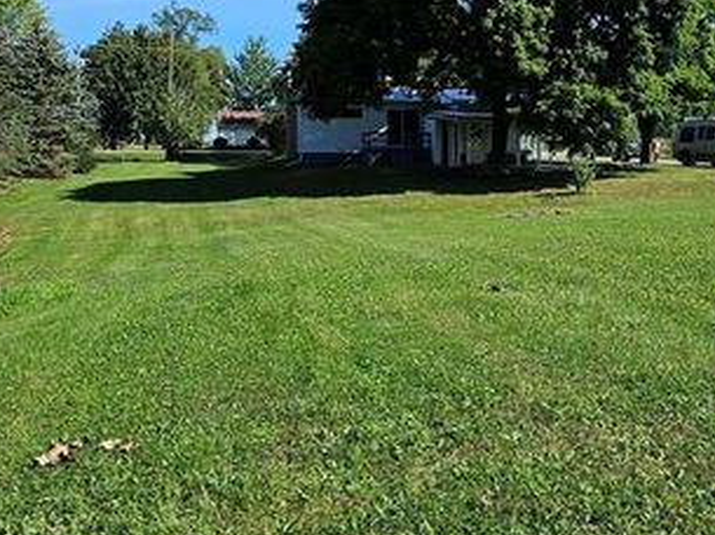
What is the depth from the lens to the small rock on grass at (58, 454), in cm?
503.5
